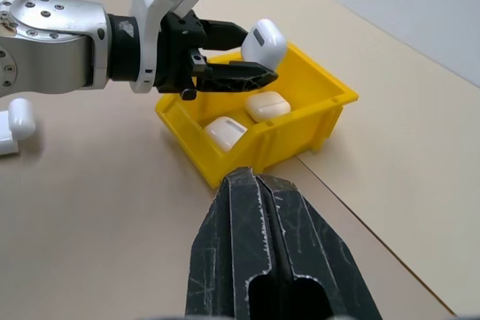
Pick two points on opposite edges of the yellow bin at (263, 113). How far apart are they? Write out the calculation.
Real span ≈ 17.6 cm
Opposite edges: (181, 146), (341, 82)
Apparent span = √((341 − 181)² + (146 − 82)²) = 172 px
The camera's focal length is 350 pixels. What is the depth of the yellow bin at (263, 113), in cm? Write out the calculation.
Depth = focal length × real span / apparent span = 350 × 17.6 / 172 = 35.8 cm
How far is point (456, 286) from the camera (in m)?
0.313
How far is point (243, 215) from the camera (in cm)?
6.9
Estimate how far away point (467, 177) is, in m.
0.427
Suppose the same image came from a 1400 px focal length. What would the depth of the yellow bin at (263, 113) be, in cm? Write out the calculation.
Depth = focal length × real span / apparent span = 1400 × 17.6 / 172 = 143.3 cm
